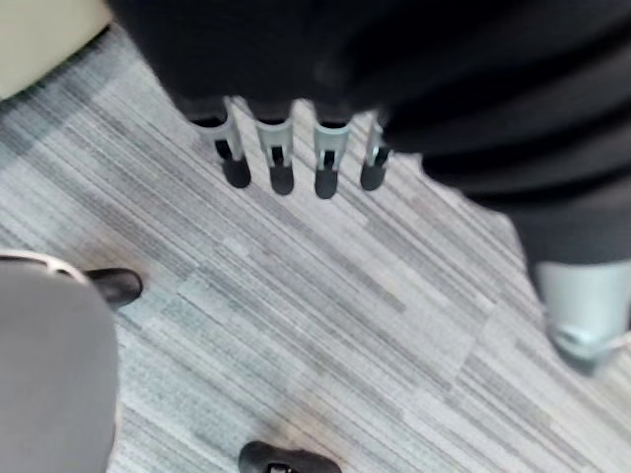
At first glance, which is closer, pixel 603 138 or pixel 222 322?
pixel 603 138

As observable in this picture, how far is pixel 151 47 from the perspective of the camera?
0.275 feet

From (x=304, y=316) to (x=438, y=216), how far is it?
0.379 m

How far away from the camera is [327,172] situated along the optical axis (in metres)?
0.175

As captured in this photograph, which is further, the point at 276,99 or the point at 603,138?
the point at 276,99

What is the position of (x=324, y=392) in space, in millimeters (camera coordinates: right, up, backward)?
(2, -274, -558)

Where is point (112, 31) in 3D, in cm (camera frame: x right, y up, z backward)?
(-38.0, 38.8, -53.5)

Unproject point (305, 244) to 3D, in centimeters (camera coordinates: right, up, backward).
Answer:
(-3.7, 0.2, -58.5)

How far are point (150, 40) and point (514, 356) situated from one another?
839 millimetres

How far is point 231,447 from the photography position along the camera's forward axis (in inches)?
19.75

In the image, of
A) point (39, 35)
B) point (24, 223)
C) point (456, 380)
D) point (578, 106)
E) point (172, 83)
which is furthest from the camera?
point (456, 380)

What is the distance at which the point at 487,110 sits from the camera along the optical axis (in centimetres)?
7.5

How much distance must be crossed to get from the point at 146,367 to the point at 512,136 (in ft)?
1.875

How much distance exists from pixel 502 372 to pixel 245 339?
57.3cm

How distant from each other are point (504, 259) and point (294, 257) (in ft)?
1.676

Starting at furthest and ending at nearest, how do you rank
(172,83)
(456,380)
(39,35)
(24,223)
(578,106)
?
(456,380), (24,223), (39,35), (172,83), (578,106)

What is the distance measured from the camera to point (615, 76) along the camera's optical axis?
0.236 ft

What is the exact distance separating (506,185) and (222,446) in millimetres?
582

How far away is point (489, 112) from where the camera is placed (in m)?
0.075

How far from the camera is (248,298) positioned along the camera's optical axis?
0.542 m

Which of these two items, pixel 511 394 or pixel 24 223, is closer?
pixel 24 223

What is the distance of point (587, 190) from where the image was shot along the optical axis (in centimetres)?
9.6

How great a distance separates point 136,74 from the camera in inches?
21.24
